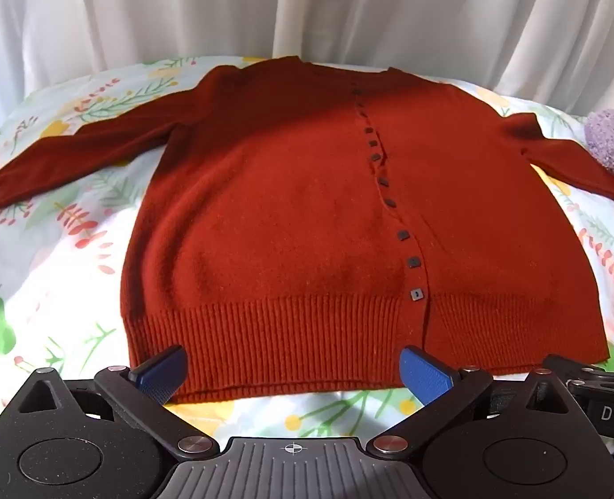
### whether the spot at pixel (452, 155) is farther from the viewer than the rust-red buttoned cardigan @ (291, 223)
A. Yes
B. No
A

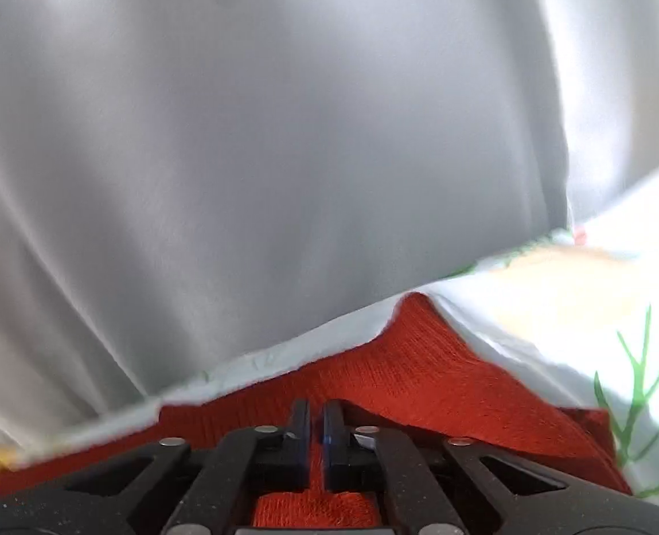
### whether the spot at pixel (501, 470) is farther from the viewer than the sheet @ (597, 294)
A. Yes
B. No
B

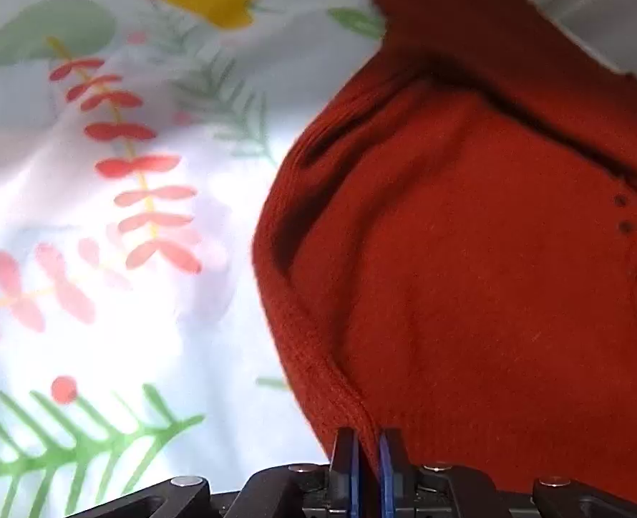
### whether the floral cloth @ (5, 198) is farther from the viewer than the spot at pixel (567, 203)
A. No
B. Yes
A

